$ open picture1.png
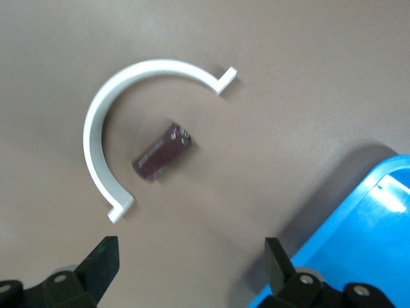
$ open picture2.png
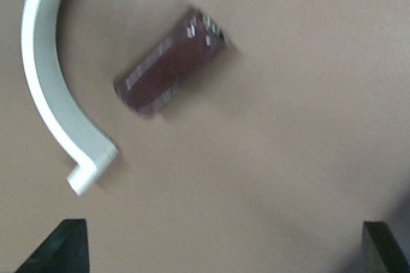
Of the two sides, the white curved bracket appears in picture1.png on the left.
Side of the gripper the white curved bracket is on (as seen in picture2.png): left
